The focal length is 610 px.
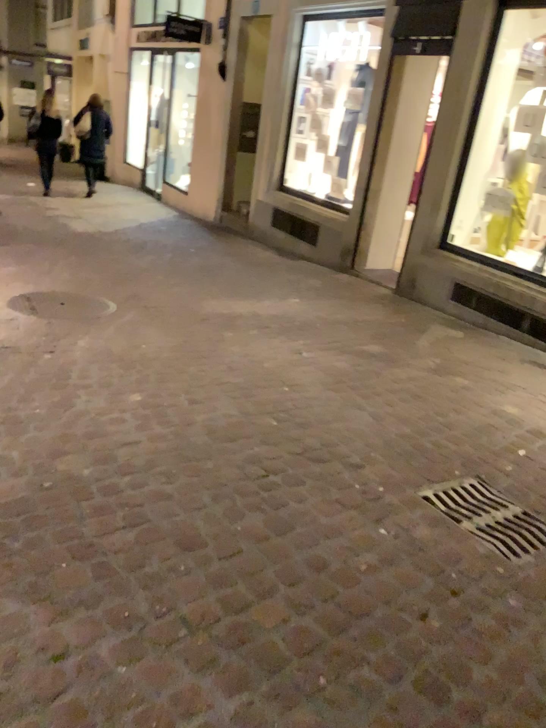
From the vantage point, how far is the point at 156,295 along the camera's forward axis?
4684 mm

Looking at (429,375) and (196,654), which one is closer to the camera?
(196,654)

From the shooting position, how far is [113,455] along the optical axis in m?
2.39

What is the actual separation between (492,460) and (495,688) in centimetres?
135

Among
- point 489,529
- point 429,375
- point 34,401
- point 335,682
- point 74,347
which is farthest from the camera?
point 429,375

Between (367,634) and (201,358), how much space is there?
6.94ft

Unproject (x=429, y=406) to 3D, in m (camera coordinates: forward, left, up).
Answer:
(3.28, -0.85, -0.27)

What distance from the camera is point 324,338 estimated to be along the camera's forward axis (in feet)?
13.8

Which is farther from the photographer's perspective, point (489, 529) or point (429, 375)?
point (429, 375)

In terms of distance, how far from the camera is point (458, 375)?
12.4 ft

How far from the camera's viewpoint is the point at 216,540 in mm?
1998

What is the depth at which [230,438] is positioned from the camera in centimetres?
267

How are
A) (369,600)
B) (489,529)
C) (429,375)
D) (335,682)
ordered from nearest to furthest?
1. (335,682)
2. (369,600)
3. (489,529)
4. (429,375)

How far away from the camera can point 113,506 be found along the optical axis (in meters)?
2.09

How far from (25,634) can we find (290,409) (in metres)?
1.72

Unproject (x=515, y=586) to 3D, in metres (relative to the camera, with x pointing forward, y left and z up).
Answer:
(1.98, -0.79, -0.75)

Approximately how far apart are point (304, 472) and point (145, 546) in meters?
0.79

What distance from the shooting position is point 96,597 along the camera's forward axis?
1688 mm

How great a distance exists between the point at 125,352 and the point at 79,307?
914mm

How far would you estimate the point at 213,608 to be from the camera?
1.71 m

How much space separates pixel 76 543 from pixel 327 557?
31.5 inches

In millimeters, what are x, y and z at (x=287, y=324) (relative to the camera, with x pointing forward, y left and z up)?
(4422, -111, 232)
